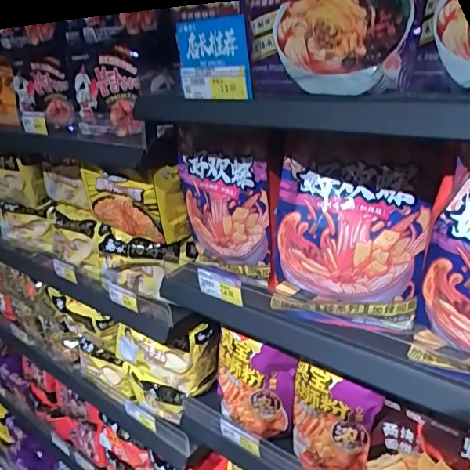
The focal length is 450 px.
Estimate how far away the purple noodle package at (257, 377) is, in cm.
70.0
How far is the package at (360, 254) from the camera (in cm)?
53.6
